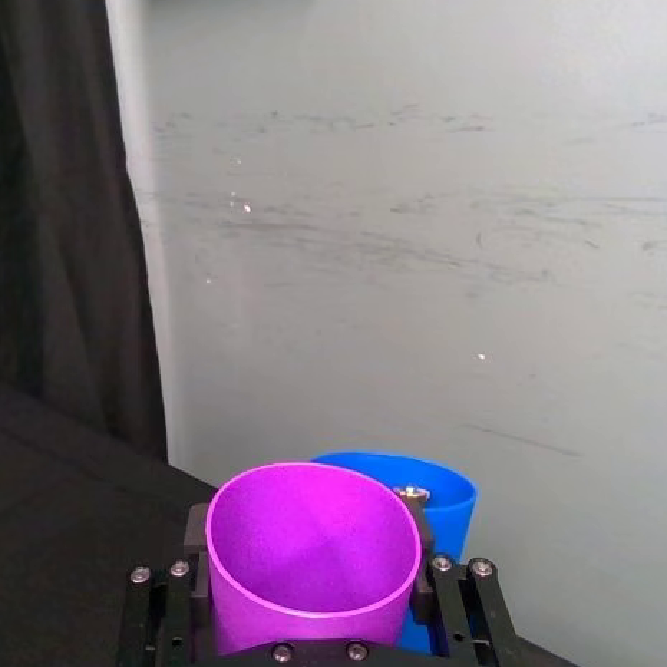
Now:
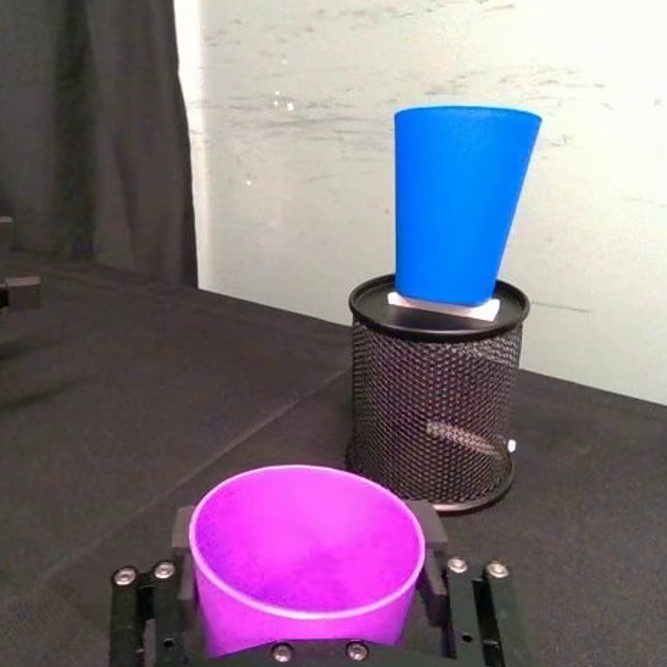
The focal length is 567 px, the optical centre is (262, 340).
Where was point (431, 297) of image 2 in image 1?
out of view
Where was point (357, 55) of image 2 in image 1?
[315, 162]
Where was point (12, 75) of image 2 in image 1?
out of view
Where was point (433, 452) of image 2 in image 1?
out of view
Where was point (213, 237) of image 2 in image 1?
[174, 331]
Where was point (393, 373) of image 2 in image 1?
out of view
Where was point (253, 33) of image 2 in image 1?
[204, 129]
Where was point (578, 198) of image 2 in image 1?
[561, 337]
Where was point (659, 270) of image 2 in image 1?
[653, 422]
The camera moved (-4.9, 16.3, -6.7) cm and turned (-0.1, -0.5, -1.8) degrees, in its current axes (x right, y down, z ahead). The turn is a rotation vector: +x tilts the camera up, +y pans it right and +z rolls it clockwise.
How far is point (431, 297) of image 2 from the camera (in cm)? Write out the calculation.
In image 1: out of view, so can't triangulate
Estimated depth ≈ 25.5 cm
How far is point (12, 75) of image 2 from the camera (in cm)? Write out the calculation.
In image 1: out of view, so can't triangulate
Estimated depth ≈ 74.8 cm
